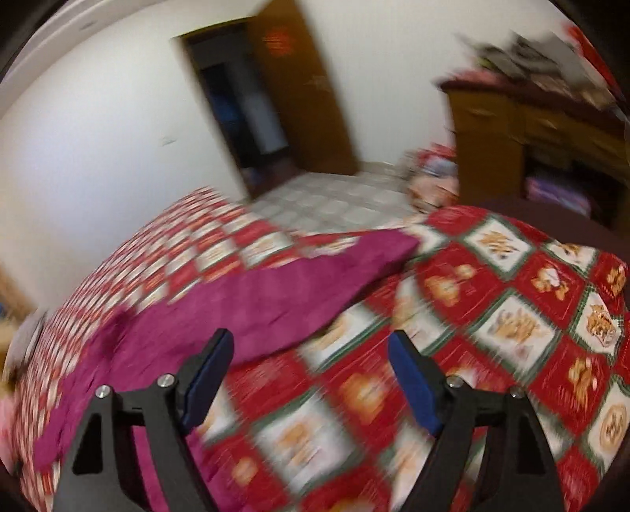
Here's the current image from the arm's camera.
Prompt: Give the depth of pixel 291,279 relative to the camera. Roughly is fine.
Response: Pixel 291,279 lies at roughly 13 inches from the camera.

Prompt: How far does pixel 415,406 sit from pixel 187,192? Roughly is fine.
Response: The vector from pixel 187,192 to pixel 415,406 has a length of 92 inches.

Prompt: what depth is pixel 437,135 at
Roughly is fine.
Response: Pixel 437,135 appears at a camera distance of 49 inches.

